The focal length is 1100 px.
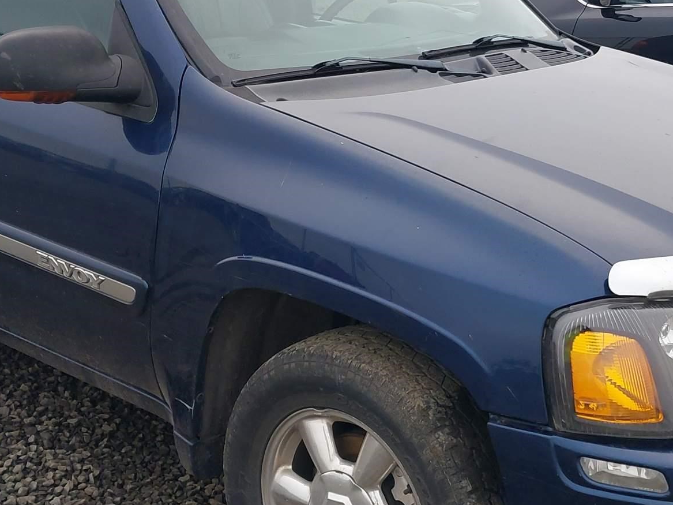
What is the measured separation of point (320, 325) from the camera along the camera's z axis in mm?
2673

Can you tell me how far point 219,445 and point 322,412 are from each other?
50 cm

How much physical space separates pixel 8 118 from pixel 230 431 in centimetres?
108

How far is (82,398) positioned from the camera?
3.81 metres

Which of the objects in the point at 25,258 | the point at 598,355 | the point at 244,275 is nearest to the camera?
the point at 598,355

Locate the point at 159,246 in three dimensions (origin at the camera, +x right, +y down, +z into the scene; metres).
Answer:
(-0.43, -0.02, 2.69)

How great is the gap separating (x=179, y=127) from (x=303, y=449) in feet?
2.71

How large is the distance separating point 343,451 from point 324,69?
100cm

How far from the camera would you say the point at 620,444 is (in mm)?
2092

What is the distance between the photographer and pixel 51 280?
9.82 feet

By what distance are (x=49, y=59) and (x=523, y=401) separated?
1.35m

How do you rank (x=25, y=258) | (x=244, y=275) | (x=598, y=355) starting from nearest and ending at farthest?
(x=598, y=355), (x=244, y=275), (x=25, y=258)

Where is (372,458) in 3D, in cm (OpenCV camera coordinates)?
(8, 44, 238)

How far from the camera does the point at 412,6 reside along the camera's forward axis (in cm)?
340

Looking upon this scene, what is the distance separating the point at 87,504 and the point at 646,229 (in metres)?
1.83

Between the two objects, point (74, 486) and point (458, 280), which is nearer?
point (458, 280)

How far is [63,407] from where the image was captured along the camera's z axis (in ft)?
12.3

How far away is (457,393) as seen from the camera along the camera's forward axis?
2273mm

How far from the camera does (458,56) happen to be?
3201mm

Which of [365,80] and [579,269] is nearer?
[579,269]

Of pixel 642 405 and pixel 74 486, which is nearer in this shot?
pixel 642 405

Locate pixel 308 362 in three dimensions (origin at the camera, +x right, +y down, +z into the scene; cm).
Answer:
(-6, 24, 240)

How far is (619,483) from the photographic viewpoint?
208cm
